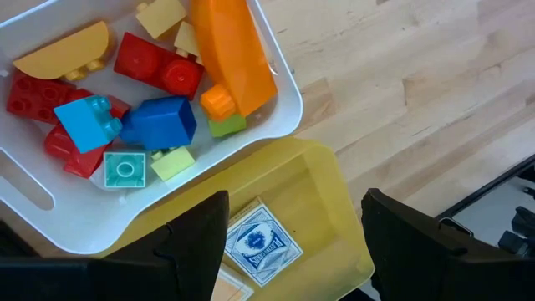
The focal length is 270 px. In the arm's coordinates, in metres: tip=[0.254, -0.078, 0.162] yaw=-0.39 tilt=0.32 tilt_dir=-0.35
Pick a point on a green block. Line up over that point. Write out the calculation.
Green block: pixel (235, 124)
Where the gripper would land: (231, 125)
Gap right in the image ≈ 0.004 m
Gap up in the image ≈ 0.002 m
Image right, in the arm's axes = (cos(yaw), sin(yaw)) = (cos(-0.39), sin(-0.39)) = (0.925, -0.380)
Image up, in the arm's axes = (-sin(yaw), cos(yaw)) = (0.380, 0.925)
Move = gap right × image right + gap up × image up = 0.004 × (0.925, -0.380) + 0.002 × (0.380, 0.925) = (0.004, 0.000) m
New position = tip + move = (0.254, -0.078) + (0.004, 0.000) = (0.258, -0.078) m
Length of the move = √(0.004² + 0.000²) = 0.004 m
Already lined up (within 0.02 m)? 0.004 < 0.02, so yes
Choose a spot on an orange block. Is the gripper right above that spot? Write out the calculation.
Orange block: pixel (229, 45)
Where the gripper would land: (231, 125)
Gap right in the image ≈ -0.003 m
Gap up in the image ≈ 0.063 m
Image right, in the arm's axes = (cos(yaw), sin(yaw)) = (cos(-0.39), sin(-0.39)) = (0.925, -0.380)
Image up, in the arm's axes = (-sin(yaw), cos(yaw)) = (0.380, 0.925)
Move = gap right × image right + gap up × image up = -0.003 × (0.925, -0.380) + 0.063 × (0.380, 0.925) = (0.021, 0.059) m
New position = tip + move = (0.254, -0.078) + (0.021, 0.059) = (0.275, -0.019) m
Length of the move = √(0.021² + 0.059²) = 0.063 m
Lined up (within 0.02 m)? 0.063 ≥ 0.02, so no
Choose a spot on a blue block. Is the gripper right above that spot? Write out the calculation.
Blue block: pixel (92, 126)
Where the gripper would land: (231, 125)
Gap right in the image ≈ -0.097 m
Gap up in the image ≈ 0.014 m
Image right, in the arm's axes = (cos(yaw), sin(yaw)) = (cos(-0.39), sin(-0.39)) = (0.925, -0.380)
Image up, in the arm's axes = (-sin(yaw), cos(yaw)) = (0.380, 0.925)
Move = gap right × image right + gap up × image up = -0.097 × (0.925, -0.380) + 0.014 × (0.380, 0.925) = (-0.084, 0.050) m
New position = tip + move = (0.254, -0.078) + (-0.084, 0.050) = (0.170, -0.028) m
Length of the move = √((-0.084)² + 0.050²) = 0.098 m
Lined up (within 0.02 m)? 0.098 ≥ 0.02, so no
